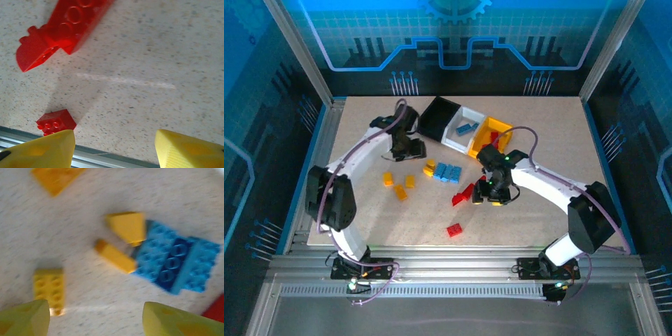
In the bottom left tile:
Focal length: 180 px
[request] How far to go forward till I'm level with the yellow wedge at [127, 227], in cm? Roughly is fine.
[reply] about 10 cm
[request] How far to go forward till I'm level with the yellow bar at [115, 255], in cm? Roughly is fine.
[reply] about 9 cm
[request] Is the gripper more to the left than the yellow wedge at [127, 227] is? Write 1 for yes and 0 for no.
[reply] 1
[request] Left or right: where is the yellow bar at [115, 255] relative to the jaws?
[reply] right
